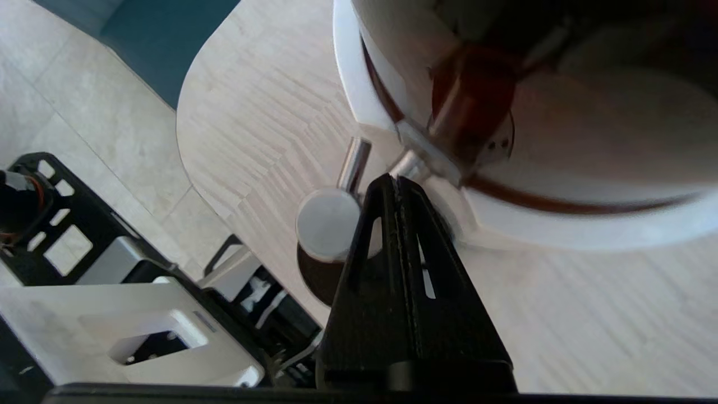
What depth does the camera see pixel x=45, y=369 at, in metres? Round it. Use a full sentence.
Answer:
In camera coordinates, pixel x=45, y=369 has a depth of 0.25m.
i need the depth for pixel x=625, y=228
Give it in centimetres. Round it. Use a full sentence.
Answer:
From the viewpoint of this photo, pixel x=625, y=228 is 13cm away.
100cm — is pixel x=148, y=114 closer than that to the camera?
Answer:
no
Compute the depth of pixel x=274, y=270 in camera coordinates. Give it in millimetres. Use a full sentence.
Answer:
From the viewpoint of this photo, pixel x=274, y=270 is 399mm away.
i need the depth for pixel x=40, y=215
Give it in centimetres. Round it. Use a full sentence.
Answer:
Along the camera's viewing axis, pixel x=40, y=215 is 52cm out.
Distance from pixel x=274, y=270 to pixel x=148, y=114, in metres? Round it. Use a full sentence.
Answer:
The estimated distance from pixel x=274, y=270 to pixel x=148, y=114 is 1.40m.
